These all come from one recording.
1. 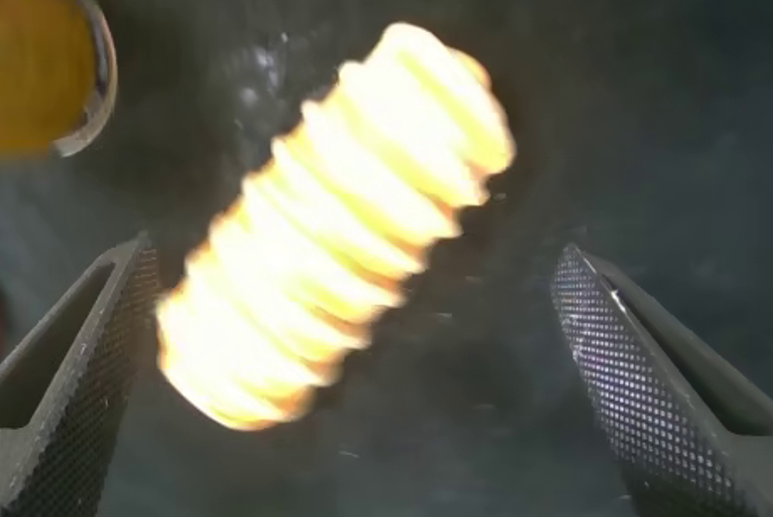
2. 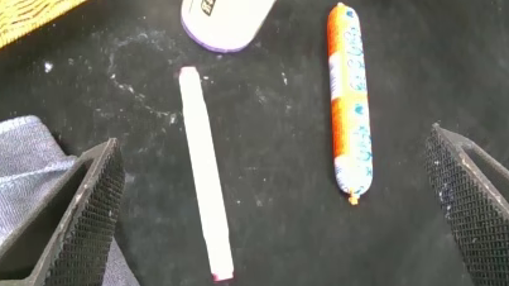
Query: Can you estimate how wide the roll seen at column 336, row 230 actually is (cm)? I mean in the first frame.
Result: 6.0
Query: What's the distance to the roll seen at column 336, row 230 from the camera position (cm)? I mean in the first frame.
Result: 16.3
